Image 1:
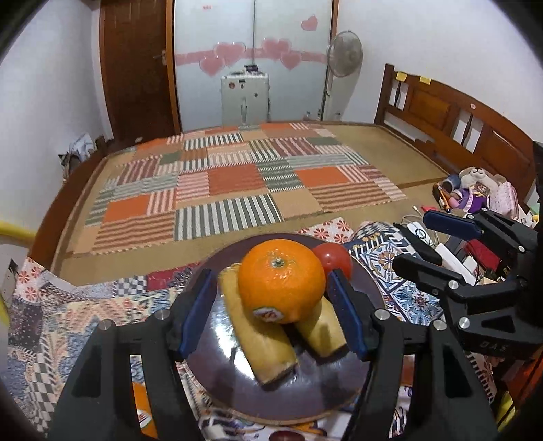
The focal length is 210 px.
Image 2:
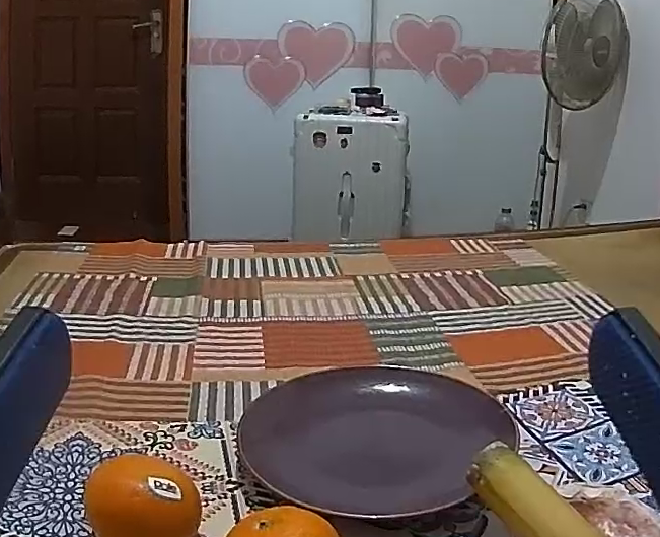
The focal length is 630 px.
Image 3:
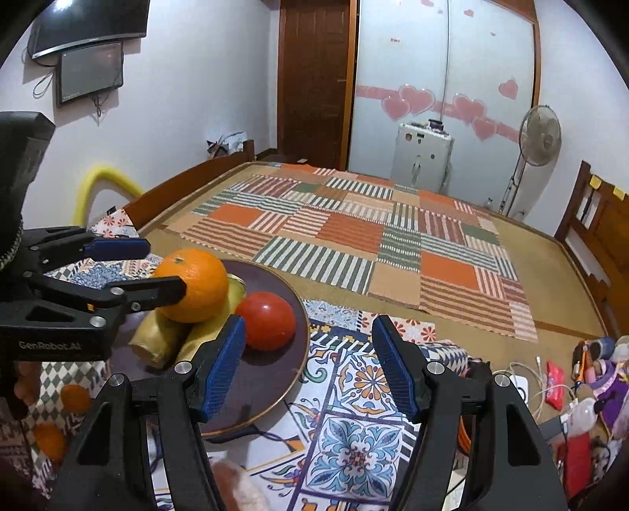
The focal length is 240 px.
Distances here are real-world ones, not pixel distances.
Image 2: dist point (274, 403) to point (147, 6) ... 2578 millimetres.
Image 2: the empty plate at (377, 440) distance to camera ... 454 millimetres.
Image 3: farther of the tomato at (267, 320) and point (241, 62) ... Point (241, 62).
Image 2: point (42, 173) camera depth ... 2756 millimetres.
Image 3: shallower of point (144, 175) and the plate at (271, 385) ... The plate at (271, 385).
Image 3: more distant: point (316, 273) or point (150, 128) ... Point (150, 128).
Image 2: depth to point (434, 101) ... 2327 millimetres.
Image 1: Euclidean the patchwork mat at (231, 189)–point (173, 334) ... 623 millimetres.
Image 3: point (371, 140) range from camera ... 1747 millimetres.
